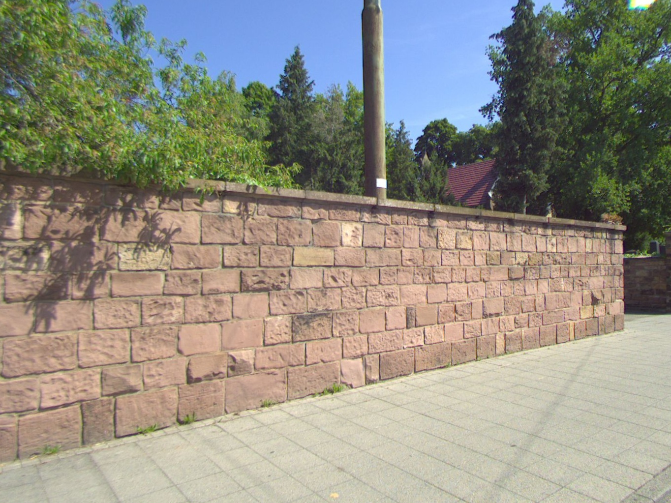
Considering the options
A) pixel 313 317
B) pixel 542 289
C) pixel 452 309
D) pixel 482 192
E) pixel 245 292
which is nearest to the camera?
pixel 245 292

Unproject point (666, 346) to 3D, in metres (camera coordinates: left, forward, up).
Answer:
(-5.05, 7.03, -1.40)

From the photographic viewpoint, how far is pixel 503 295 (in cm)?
661

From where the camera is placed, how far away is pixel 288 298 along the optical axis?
4667mm

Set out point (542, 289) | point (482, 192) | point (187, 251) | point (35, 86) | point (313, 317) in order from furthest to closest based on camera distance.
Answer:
point (482, 192) → point (542, 289) → point (313, 317) → point (187, 251) → point (35, 86)

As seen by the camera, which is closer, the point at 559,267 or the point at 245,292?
the point at 245,292

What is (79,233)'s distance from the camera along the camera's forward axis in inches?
146

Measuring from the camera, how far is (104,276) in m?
3.79

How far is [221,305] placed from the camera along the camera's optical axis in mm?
4300

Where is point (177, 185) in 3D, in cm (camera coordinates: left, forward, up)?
(113, 366, 46)

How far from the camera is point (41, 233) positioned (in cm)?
355

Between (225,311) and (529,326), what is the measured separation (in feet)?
15.3

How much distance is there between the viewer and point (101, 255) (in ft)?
12.3

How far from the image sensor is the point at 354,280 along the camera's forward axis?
5118mm

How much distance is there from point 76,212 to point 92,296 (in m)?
0.59

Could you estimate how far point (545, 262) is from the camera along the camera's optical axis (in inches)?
286

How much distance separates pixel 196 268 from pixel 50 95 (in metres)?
1.56

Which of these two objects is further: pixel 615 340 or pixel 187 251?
pixel 615 340

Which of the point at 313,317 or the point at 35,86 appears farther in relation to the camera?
the point at 313,317

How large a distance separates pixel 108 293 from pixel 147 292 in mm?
262

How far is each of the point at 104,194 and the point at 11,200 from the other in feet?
1.83

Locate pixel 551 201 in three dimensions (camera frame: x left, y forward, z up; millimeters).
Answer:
(-15783, 34412, 3547)

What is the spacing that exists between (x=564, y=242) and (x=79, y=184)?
6.81 meters
